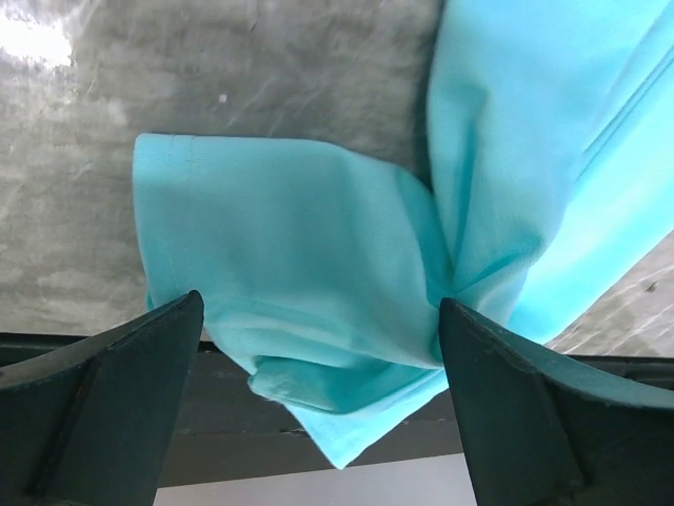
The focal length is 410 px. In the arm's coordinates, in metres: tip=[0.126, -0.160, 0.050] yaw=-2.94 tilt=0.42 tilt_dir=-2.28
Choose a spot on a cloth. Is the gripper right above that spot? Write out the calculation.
Cloth: pixel (321, 257)
Where the gripper would land: (304, 273)
Offset right in the picture ≈ 0.008 m
Offset up in the picture ≈ 0.004 m
Picture right, in the arm's axes = (cos(yaw), sin(yaw)) = (cos(-2.94), sin(-2.94)) = (-0.980, -0.200)
Picture up, in the arm's axes = (-sin(yaw), cos(yaw)) = (0.200, -0.980)
Move = offset right * picture right + offset up * picture up = 0.008 * (-0.980, -0.200) + 0.004 * (0.200, -0.980) = (-0.007, -0.006) m
Goal = tip + move = (0.126, -0.160) + (-0.007, -0.006) = (0.119, -0.166) m
Distance to move = sqrt((-0.007)^2 + (-0.006)^2) = 0.009 m
Lined up (within 0.02 m)? 0.009 < 0.02, so yes
